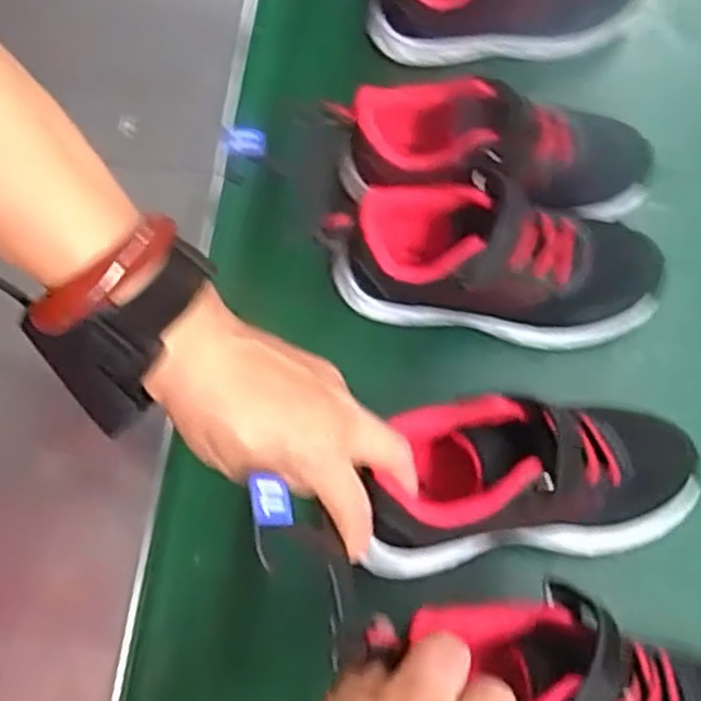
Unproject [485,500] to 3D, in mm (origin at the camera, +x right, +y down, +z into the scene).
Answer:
(62, 69, 371)

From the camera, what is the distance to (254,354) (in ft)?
1.091

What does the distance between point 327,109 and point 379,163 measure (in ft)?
0.152

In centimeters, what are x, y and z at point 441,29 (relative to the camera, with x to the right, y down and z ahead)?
(6.2, -22.5, 54.0)

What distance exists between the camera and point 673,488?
16.93 inches

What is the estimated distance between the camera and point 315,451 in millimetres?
326

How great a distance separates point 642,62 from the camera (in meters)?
0.592

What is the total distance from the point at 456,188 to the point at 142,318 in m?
0.222

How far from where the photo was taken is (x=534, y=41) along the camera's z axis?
55.0cm

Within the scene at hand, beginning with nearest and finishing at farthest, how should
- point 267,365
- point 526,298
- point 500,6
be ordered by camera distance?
point 267,365 → point 526,298 → point 500,6

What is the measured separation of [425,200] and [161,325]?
8.35 inches

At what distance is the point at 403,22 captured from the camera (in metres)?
0.544

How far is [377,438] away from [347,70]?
1.144ft

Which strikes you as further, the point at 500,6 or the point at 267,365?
the point at 500,6

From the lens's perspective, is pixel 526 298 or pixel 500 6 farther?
pixel 500 6

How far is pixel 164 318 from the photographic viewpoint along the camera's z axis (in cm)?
31.2

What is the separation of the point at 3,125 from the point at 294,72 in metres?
0.376

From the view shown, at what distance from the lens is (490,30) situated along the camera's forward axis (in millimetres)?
539

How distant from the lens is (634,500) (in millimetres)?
427

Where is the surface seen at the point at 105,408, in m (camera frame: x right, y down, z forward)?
(-0.114, 0.026, 0.358)

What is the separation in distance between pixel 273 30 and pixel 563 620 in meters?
0.473

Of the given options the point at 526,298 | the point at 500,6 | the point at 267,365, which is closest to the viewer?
the point at 267,365
